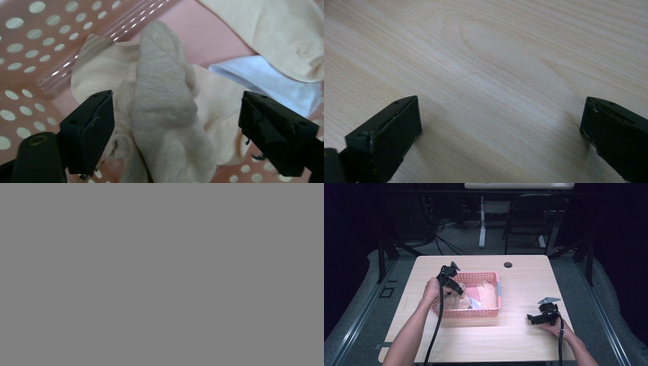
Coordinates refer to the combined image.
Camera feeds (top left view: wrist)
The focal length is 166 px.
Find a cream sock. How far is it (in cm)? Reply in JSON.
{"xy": [95, 72], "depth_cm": 15.5}
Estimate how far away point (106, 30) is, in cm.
15.7
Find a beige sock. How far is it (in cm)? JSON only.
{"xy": [164, 110], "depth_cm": 10.9}
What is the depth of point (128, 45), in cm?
15.5
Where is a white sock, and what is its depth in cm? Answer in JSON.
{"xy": [267, 78], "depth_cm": 16.4}
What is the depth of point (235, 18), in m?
0.17
